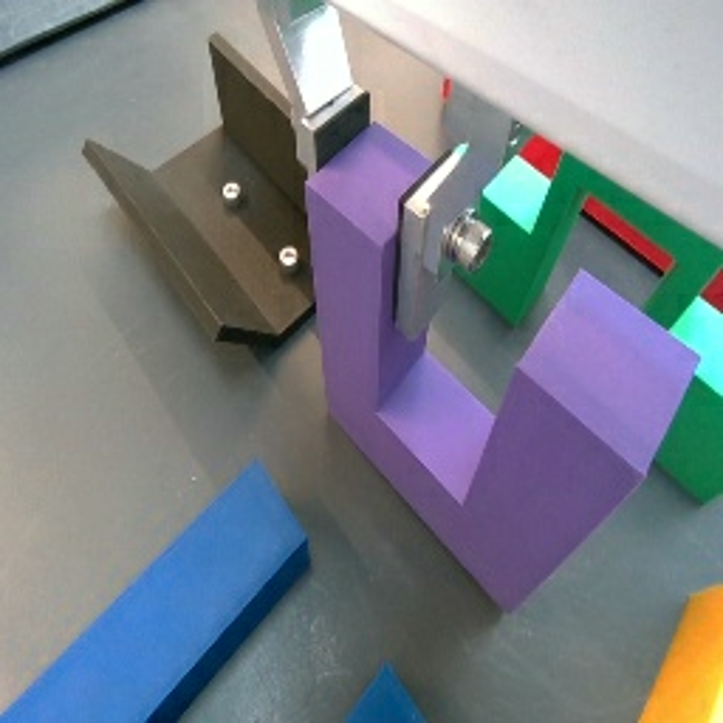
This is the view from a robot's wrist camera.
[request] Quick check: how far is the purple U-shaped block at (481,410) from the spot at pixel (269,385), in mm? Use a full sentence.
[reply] The distance separating the purple U-shaped block at (481,410) and the spot at pixel (269,385) is roughly 99 millimeters.
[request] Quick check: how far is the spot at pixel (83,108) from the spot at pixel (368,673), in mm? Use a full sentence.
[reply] The distance separating the spot at pixel (83,108) and the spot at pixel (368,673) is roughly 311 millimeters.
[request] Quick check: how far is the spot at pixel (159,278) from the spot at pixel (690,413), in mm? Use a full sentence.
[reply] The distance separating the spot at pixel (159,278) and the spot at pixel (690,413) is roughly 254 millimeters.
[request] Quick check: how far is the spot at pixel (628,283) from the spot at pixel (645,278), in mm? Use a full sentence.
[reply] The distance separating the spot at pixel (628,283) and the spot at pixel (645,278) is roughly 11 millimeters.
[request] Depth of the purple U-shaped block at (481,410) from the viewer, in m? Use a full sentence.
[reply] The estimated depth of the purple U-shaped block at (481,410) from the camera is 0.174 meters.
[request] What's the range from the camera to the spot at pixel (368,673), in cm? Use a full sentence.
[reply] In camera coordinates, the spot at pixel (368,673) has a depth of 16.4 centimeters.
